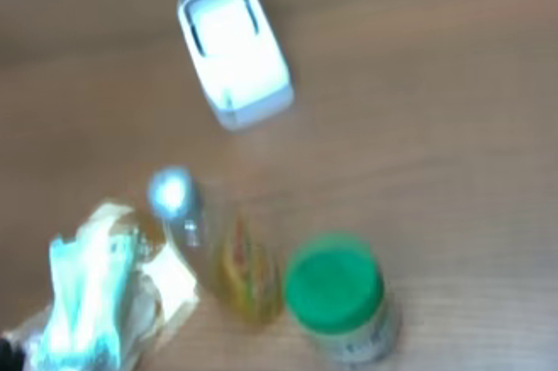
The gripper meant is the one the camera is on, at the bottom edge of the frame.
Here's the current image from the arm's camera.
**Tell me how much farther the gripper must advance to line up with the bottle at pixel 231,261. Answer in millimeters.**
Approx. 243 millimeters.

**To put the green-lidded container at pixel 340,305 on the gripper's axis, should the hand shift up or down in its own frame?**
Shift down.

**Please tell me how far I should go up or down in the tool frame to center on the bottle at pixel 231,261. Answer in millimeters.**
Go 144 millimeters down.

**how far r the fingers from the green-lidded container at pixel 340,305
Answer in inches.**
I'd put it at 10.3 inches.

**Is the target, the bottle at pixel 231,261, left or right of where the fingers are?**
The bottle at pixel 231,261? left.

